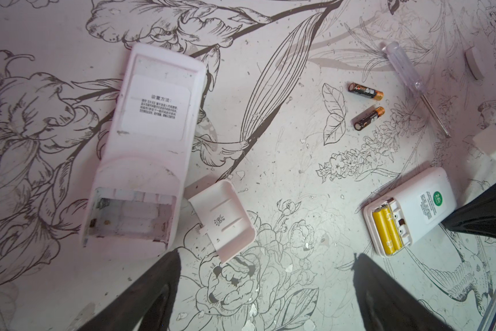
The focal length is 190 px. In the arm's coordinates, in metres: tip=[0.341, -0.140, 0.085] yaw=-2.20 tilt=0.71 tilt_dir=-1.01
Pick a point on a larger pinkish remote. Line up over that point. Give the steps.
Larger pinkish remote: pixel (149, 135)
Going straight down, the gripper lands at: (236, 235)
Offset right in the picture: about -0.067 m
Offset up in the picture: about 0.072 m
Picture right, in the arm's axes = (cos(yaw), sin(yaw)) = (cos(-2.20), sin(-2.20)) = (-0.589, -0.808)
Picture up, in the arm's axes = (-sin(yaw), cos(yaw)) = (0.808, -0.589)
Move = offset right * picture right + offset up * picture up = -0.067 * (-0.589, -0.808) + 0.072 * (0.808, -0.589) = (0.098, 0.012) m
Target = tip + move = (0.341, -0.140) + (0.098, 0.012) = (0.439, -0.128) m
Length of the move = sqrt(0.098^2 + 0.012^2) = 0.099 m
Already lined up (within 0.02 m)? 0.099 >= 0.02, so no
